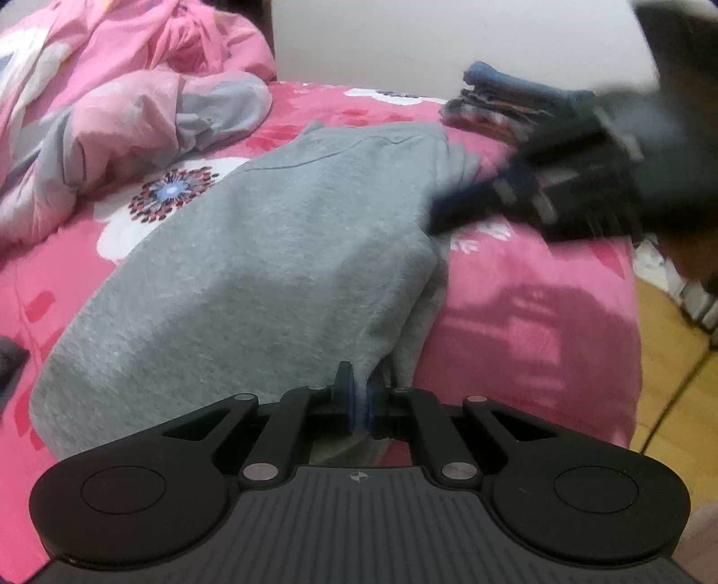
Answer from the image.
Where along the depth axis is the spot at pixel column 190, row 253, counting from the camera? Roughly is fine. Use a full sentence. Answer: The distance from the camera to the spot at pixel column 190, row 253 is 23 centimeters.
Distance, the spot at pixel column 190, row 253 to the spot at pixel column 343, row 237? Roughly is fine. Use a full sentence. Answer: The distance of the spot at pixel column 190, row 253 from the spot at pixel column 343, row 237 is about 12 centimeters.
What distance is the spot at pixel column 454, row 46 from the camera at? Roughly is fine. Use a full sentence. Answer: From the viewpoint of this photo, the spot at pixel column 454, row 46 is 108 centimeters away.
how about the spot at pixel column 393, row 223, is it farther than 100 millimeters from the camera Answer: Yes
